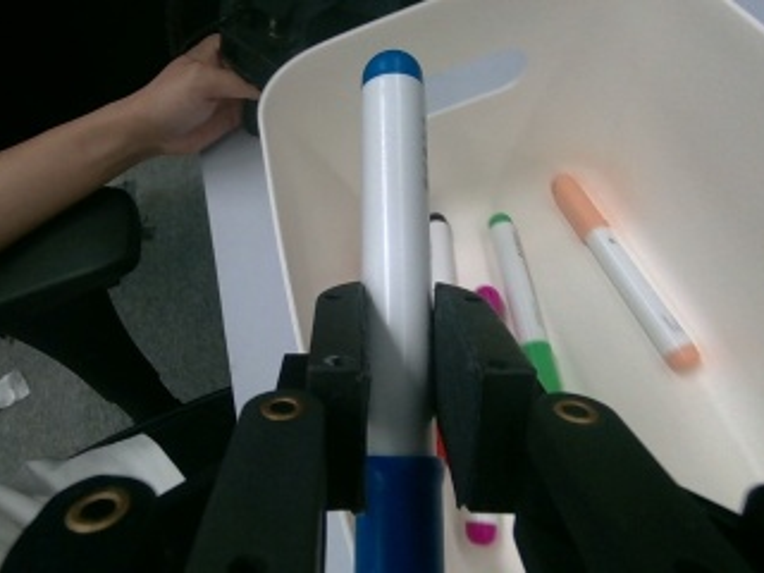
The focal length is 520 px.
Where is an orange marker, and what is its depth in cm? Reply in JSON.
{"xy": [674, 344], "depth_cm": 25.7}
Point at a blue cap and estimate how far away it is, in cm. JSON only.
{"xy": [392, 63], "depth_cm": 14.1}
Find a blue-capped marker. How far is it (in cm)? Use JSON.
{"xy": [399, 519], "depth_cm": 8.8}
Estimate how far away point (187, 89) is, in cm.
35.3
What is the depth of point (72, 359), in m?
0.48
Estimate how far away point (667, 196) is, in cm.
26.3
